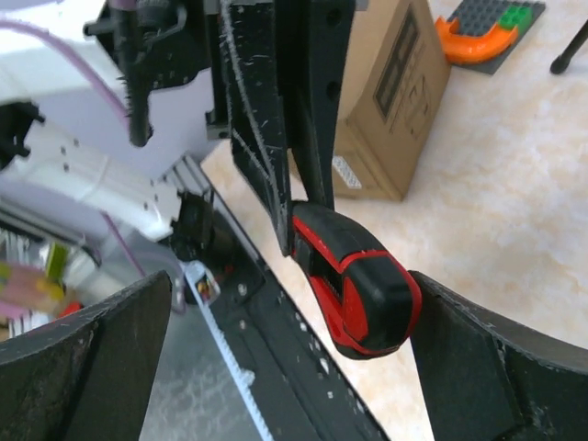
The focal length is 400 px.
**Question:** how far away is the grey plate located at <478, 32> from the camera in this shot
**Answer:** 58.5 centimetres

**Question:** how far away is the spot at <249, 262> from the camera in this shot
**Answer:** 63.4 centimetres

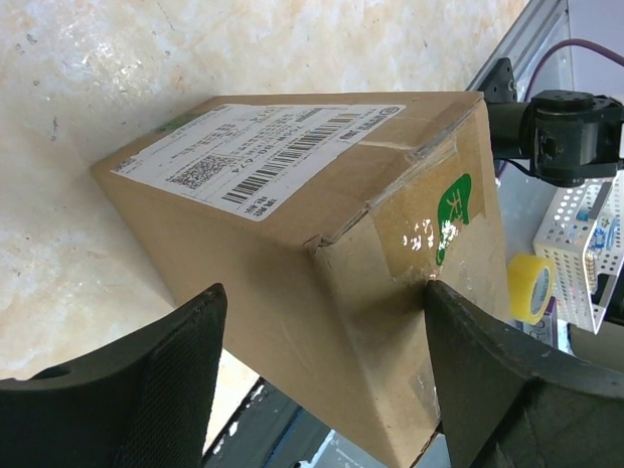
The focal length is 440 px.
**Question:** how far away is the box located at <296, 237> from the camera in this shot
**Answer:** 11.9 centimetres

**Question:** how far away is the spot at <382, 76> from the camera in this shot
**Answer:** 38.4 centimetres

